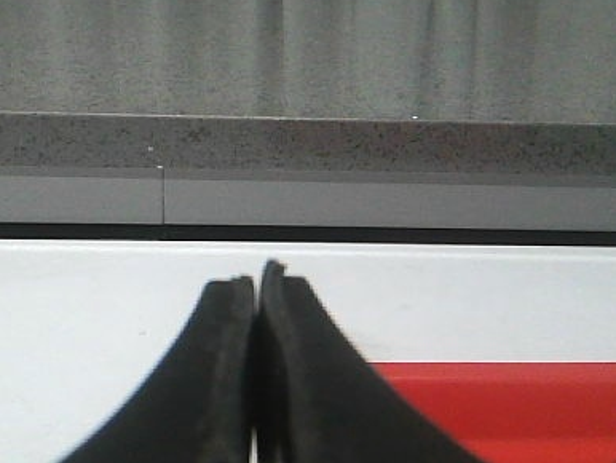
How much distance separates the camera from pixel (x=195, y=422) (cm)? Answer: 8.0 centimeters
How much distance separates the camera from pixel (x=485, y=342) (cm)? Answer: 48.5 centimeters
How much distance separates the camera from pixel (x=233, y=328) (cm)? Answer: 10.6 centimeters
How much distance separates the camera from pixel (x=497, y=264) (cm)? Answer: 57.0 centimeters
How much distance separates the camera from pixel (x=104, y=264) (cm)? Answer: 53.2 centimeters
How much distance separates the camera from pixel (x=168, y=225) (cm)? Answer: 58.0 centimeters
